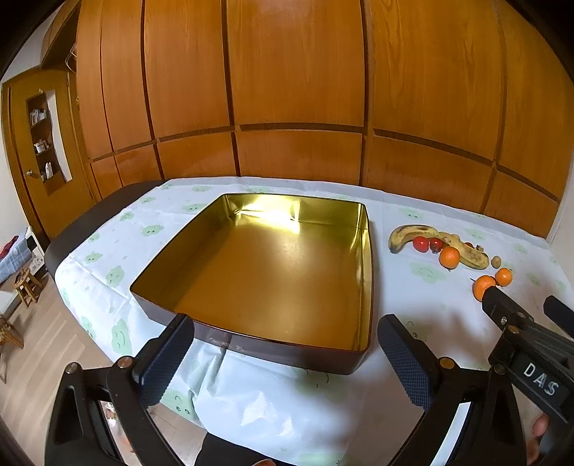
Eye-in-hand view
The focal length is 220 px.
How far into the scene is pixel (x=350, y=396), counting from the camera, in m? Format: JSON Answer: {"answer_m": 0.173}
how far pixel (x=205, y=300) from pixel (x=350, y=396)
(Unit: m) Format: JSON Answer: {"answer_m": 0.214}
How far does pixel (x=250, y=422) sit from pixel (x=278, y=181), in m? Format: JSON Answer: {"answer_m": 0.553}
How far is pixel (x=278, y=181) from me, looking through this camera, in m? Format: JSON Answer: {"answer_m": 0.588}
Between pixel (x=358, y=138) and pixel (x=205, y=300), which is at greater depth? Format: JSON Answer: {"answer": "pixel (x=358, y=138)"}
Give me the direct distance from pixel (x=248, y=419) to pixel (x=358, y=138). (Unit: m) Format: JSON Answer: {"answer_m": 0.594}
